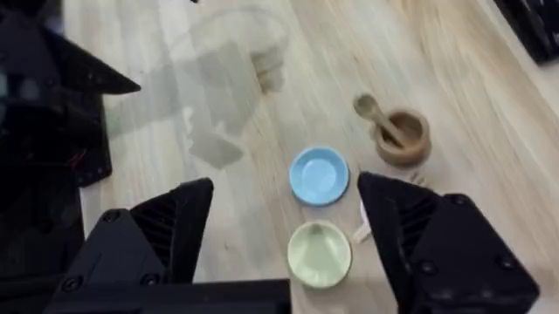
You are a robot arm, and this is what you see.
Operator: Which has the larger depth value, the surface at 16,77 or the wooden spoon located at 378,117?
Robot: wooden spoon located at 378,117
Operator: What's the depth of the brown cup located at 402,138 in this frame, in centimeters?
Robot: 36.8
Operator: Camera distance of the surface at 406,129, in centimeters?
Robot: 37.3
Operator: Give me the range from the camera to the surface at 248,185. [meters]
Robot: 0.459
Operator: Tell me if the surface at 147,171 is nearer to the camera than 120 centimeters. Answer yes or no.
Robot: yes
